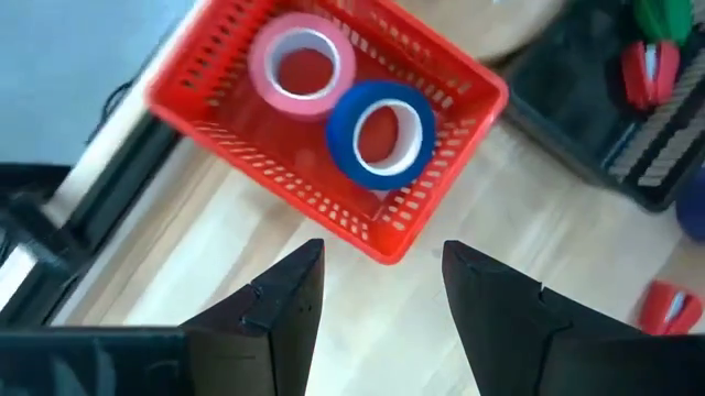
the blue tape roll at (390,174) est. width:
6 centimetres
